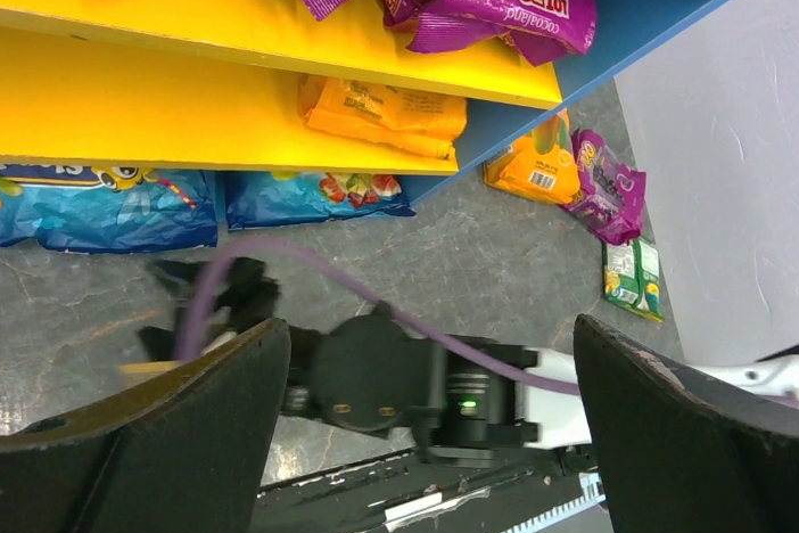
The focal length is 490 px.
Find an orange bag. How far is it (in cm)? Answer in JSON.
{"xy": [409, 119], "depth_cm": 39.1}
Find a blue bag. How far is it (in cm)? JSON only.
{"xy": [276, 198], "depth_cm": 46.9}
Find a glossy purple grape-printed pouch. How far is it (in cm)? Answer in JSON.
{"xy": [607, 206], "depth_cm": 74.2}
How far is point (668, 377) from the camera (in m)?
0.10
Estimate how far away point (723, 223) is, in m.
0.84
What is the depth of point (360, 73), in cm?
27.6
